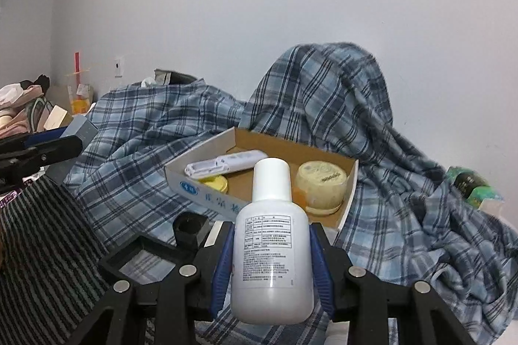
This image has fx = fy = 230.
For a two-finger grasp, how wide is the white bottle at [273, 273]?
Answer:
0.035m
Which is farther from the spot the photo was taken from, the cardboard box at [233, 140] or the white bottle at [273, 273]?
Answer:
I'd go with the cardboard box.
